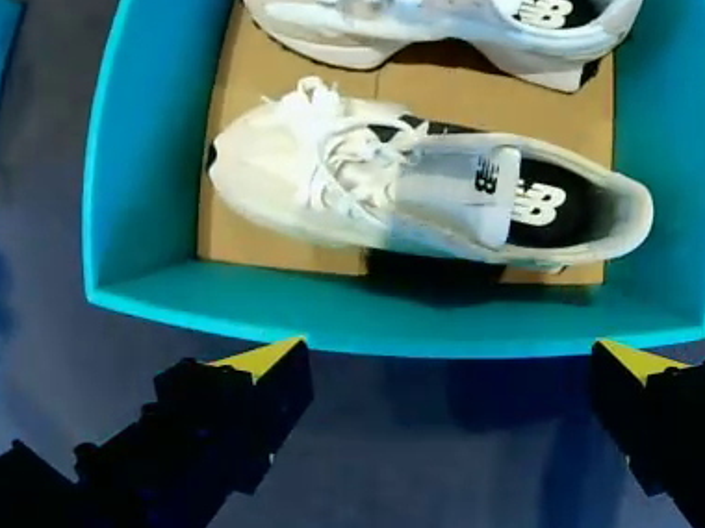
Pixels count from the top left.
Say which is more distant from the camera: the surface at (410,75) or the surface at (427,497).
The surface at (427,497).
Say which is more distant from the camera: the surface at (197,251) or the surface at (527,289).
The surface at (197,251).
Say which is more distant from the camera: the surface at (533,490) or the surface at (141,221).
The surface at (533,490).
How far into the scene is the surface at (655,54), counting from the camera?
About 19.2cm.
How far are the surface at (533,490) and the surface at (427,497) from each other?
About 11.2cm.
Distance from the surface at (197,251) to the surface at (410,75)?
About 23.3cm.
